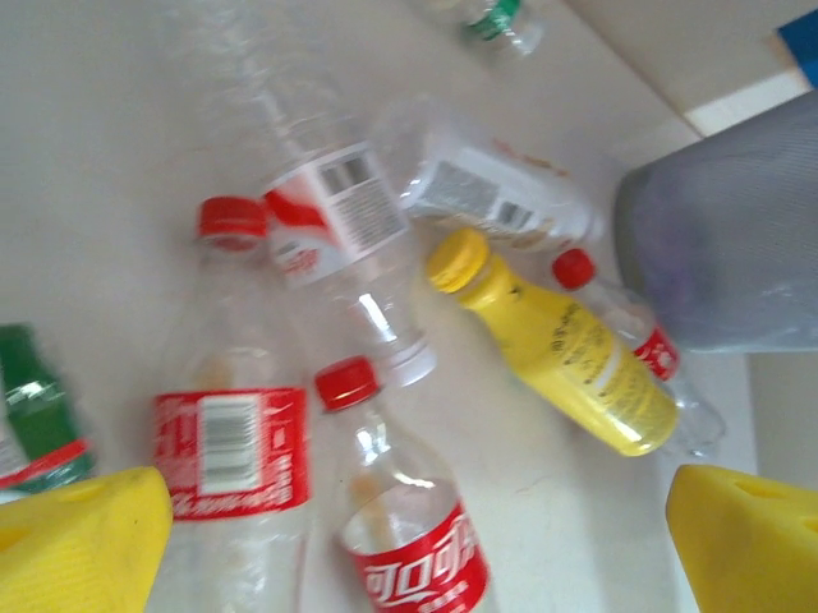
### After mirroring the image horizontally, which of the two has the smaller x coordinate, the yellow bottle @ x=557, y=348 or the red-labelled bottle @ x=407, y=535?
the yellow bottle

### Suppose the red-labelled bottle @ x=407, y=535 is centered in the frame; which way should the camera turn to center the yellow bottle @ x=557, y=348 instead, left or right?
right

